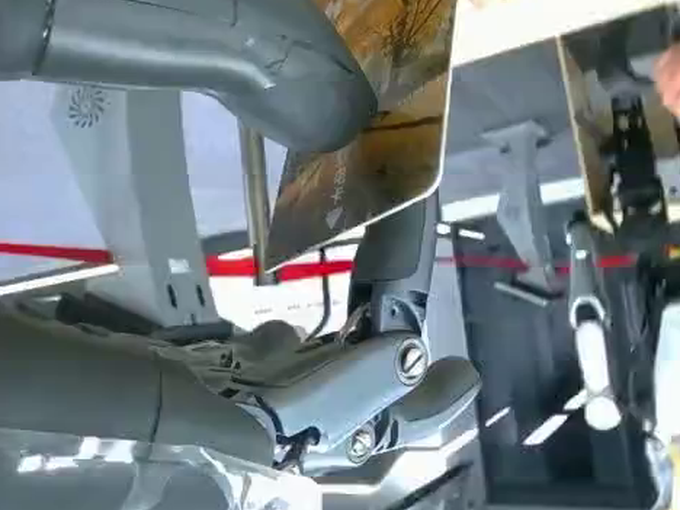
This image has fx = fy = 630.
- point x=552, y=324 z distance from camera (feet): 19.7
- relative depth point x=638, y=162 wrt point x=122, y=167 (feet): 2.1
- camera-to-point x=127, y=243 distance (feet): 4.0
